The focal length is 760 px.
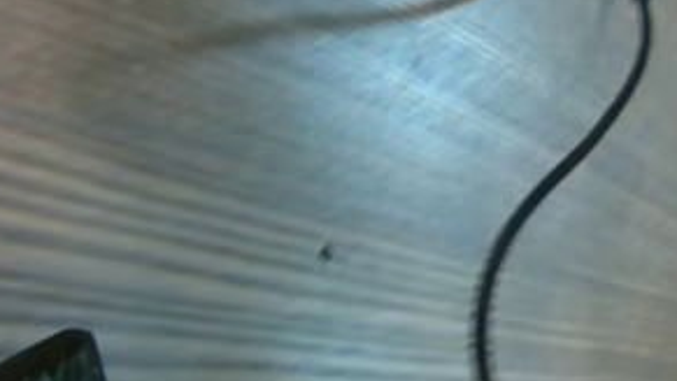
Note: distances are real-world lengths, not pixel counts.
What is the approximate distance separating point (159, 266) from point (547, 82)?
129 millimetres

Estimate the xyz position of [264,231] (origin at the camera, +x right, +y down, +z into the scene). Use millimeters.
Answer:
(-19, 10, 207)

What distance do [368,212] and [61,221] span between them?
0.082m

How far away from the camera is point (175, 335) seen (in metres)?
0.209

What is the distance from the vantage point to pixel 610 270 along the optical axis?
311 mm

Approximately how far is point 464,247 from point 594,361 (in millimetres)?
127

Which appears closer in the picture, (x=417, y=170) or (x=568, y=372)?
(x=417, y=170)

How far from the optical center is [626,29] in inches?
9.67

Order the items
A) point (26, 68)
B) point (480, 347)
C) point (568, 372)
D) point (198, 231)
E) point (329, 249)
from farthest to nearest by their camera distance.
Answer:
point (568, 372)
point (480, 347)
point (329, 249)
point (198, 231)
point (26, 68)

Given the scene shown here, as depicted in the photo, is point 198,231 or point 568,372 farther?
point 568,372

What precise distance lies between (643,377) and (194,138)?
0.289m

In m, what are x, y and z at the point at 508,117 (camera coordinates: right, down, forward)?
(0.054, -0.023, 0.235)

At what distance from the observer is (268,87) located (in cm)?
18.7

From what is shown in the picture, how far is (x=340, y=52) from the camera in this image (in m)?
0.192

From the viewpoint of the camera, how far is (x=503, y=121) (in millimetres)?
235

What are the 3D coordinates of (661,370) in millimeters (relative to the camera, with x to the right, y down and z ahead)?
(168, 95, 383)

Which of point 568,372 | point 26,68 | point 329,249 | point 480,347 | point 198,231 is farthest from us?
point 568,372

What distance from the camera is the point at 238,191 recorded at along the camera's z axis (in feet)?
0.645

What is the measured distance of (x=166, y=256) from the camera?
7.70 inches

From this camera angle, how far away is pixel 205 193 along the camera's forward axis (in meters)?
0.192

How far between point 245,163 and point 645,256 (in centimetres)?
20.6

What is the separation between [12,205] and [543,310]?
0.199 metres
